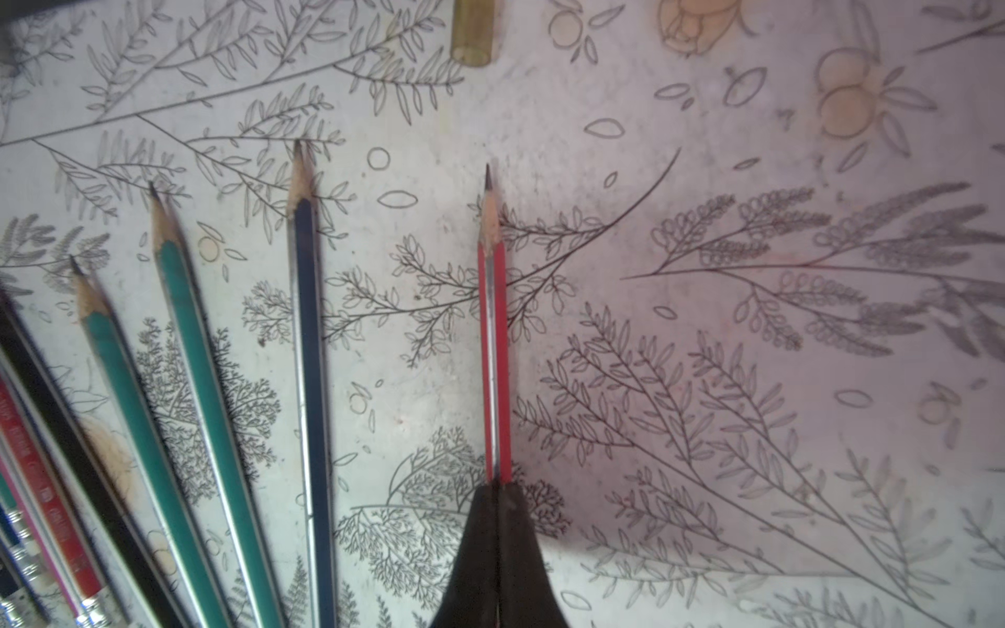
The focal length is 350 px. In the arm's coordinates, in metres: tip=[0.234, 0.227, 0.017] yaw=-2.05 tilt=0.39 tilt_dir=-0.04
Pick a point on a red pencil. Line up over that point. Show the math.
Red pencil: at (490, 240)
Where the gripper would land: (504, 488)
Gap right in the image ≈ -0.003 m
Gap up in the image ≈ 0.067 m
Image right, in the arm's axes = (cos(yaw), sin(yaw)) = (cos(-2.05), sin(-2.05)) = (-0.461, -0.887)
Image up, in the arm's axes = (-sin(yaw), cos(yaw)) = (0.887, -0.461)
Move = gap right * image right + gap up * image up = -0.003 * (-0.461, -0.887) + 0.067 * (0.887, -0.461) = (0.061, -0.028) m
New position = tip + move = (0.234, 0.227) + (0.061, -0.028) = (0.295, 0.199) m
Length of the move = sqrt(0.061^2 + (-0.028)^2) = 0.067 m
Lined up already (within 0.02 m)? 0.067 >= 0.02, so no
